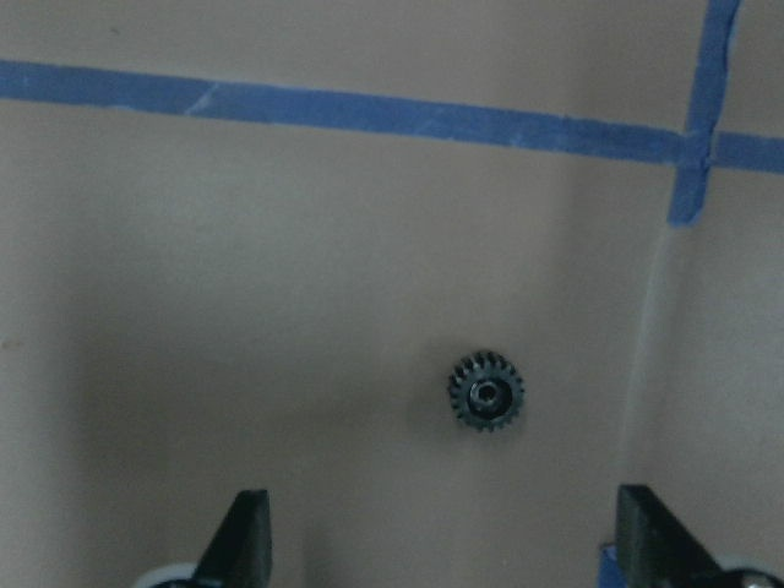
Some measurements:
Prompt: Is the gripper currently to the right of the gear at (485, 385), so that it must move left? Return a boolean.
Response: False

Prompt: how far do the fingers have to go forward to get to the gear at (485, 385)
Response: 1.1 centimeters

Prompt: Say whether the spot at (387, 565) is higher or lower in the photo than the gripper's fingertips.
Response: Lower

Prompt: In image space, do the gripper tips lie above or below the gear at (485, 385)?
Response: Below

